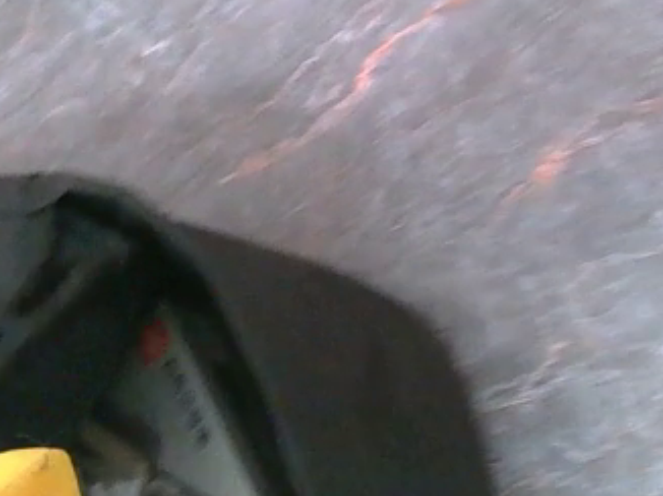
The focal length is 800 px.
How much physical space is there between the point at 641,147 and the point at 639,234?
3.4 cm

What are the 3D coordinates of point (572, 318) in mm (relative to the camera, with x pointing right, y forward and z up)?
(90, 291, -26)

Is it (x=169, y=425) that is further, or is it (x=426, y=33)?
(x=426, y=33)

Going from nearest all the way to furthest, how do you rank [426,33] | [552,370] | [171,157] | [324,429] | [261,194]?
[324,429] < [552,370] < [426,33] < [261,194] < [171,157]

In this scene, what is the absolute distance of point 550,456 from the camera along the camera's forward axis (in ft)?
0.94

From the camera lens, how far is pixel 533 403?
0.964 ft

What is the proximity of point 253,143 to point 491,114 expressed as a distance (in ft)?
0.46

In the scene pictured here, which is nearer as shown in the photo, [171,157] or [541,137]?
[541,137]

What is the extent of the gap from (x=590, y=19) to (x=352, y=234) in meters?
0.14

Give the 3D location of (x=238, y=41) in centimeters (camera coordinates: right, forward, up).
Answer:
(-5.1, 44.7, 11.6)

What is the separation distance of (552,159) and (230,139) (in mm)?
187

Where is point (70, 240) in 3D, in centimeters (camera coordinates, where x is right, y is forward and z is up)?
(-9.6, 31.0, 0.3)

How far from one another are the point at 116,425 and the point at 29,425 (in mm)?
52

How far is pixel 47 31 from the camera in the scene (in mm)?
577

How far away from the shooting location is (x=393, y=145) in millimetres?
363

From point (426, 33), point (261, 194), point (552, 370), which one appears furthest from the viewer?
point (261, 194)

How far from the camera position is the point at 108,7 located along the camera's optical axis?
0.54m

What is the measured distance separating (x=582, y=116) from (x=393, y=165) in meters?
0.09

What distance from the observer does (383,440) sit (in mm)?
252

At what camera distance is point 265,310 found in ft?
0.81

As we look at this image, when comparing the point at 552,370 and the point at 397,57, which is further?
the point at 397,57

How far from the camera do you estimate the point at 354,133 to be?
0.38 meters

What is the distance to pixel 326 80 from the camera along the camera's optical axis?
0.40 meters
